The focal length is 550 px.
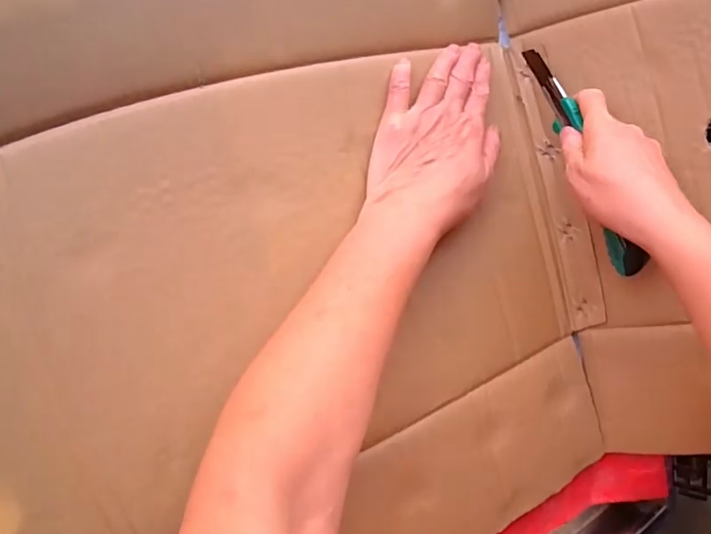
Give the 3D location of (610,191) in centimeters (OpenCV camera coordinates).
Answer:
(15.4, -4.7, 30.8)

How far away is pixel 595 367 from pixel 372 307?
256mm

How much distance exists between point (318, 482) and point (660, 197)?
25.1 cm

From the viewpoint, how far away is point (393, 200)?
0.345 m

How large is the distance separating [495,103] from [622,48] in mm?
112

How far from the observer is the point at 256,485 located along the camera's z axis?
0.230 metres

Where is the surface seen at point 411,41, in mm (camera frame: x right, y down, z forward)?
(35, -165, 379)

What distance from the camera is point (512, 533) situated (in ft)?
1.415

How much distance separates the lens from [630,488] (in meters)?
0.466

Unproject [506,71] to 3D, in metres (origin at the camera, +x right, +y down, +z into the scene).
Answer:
(0.118, -0.161, 0.415)

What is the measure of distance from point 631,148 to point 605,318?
175 mm

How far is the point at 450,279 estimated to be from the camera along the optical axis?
40.1 cm

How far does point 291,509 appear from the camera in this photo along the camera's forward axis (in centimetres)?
23.6

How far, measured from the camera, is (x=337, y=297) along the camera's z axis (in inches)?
11.57

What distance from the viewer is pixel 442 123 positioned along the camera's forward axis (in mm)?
364

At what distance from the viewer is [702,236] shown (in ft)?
0.906
